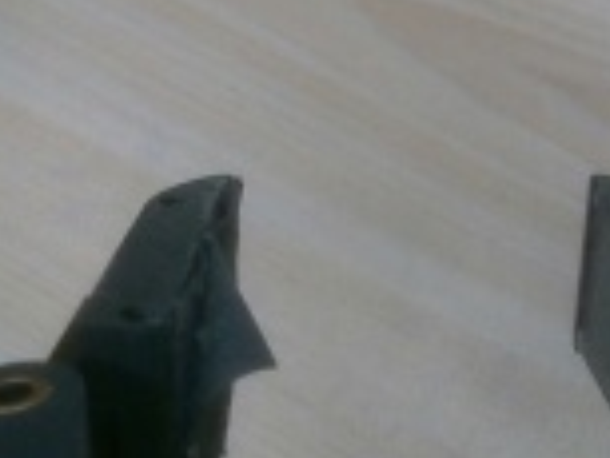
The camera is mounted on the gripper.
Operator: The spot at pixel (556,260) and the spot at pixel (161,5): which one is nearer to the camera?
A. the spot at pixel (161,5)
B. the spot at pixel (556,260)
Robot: B.
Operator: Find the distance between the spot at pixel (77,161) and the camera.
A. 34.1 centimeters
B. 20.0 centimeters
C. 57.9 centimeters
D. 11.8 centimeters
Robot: B.
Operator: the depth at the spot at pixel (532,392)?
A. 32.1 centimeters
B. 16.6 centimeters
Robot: B.
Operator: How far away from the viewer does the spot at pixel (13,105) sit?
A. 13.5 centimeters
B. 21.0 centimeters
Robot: B.
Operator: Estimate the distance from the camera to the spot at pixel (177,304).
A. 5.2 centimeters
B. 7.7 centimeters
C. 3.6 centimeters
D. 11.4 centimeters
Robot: B.
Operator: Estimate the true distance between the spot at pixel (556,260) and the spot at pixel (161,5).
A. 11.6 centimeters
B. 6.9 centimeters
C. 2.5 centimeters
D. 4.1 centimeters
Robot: A.
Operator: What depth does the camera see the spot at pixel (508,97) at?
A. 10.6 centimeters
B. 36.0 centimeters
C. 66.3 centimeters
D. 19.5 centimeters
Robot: D.
